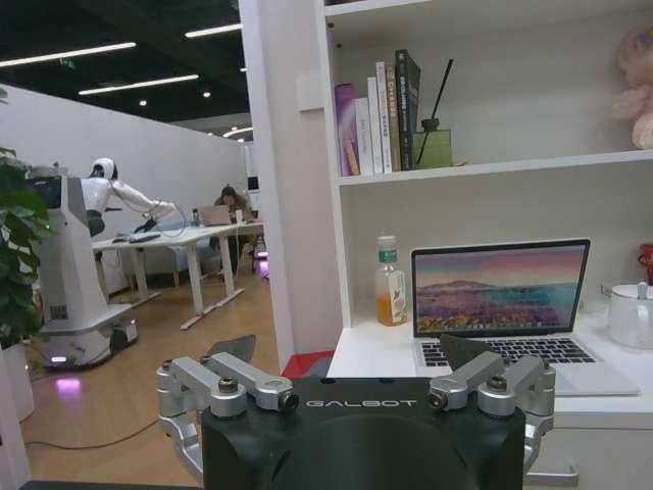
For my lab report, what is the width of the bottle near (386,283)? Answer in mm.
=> Probably around 67 mm.
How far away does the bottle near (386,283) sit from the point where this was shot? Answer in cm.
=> Approximately 89.7 cm.
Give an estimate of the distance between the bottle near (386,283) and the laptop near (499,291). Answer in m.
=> Roughly 0.248 m.
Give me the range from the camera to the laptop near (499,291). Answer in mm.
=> It's roughly 730 mm from the lens.
